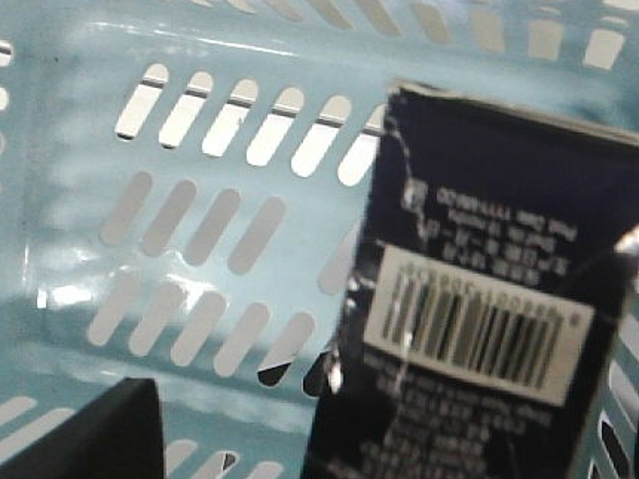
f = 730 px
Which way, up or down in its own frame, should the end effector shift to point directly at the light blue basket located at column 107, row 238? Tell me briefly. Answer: Move down.
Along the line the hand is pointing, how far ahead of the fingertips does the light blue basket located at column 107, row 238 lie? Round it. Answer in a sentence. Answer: Along the gripper's pointing direction, the light blue basket located at column 107, row 238 lies ahead of the fingertips by 17 cm.
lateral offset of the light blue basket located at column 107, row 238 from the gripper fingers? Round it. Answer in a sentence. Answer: To be in line with the light blue basket located at column 107, row 238, the fingertips should slide 11 cm to the left.
